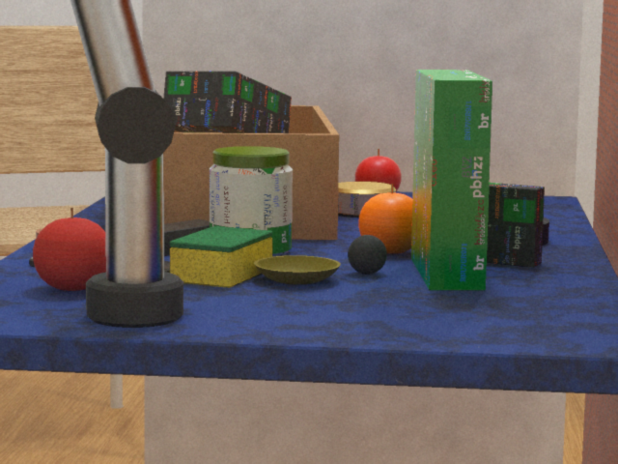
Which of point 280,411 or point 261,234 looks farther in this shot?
point 280,411

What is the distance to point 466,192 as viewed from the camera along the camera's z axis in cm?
143.2

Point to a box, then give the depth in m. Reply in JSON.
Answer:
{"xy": [225, 103], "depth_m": 1.792}

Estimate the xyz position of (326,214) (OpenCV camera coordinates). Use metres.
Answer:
(0.020, -0.020, 1.712)

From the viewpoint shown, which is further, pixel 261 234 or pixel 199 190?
pixel 199 190

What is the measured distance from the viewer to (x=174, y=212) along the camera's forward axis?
67.02 inches

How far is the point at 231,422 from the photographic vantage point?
2.376 meters

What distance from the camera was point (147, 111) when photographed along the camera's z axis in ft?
4.111

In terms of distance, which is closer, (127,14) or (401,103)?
(127,14)

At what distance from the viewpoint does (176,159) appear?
1.692m

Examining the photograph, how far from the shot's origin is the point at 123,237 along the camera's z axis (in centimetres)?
128.1

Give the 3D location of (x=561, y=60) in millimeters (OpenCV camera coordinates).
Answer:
(375, -254, 2231)

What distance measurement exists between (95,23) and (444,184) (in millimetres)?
379

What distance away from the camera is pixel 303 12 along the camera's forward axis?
2.257 metres

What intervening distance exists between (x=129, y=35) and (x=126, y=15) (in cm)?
1.6

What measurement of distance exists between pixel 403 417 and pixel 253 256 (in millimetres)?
921

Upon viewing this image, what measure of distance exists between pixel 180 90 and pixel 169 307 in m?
0.583

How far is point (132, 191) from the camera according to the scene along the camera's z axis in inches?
50.11
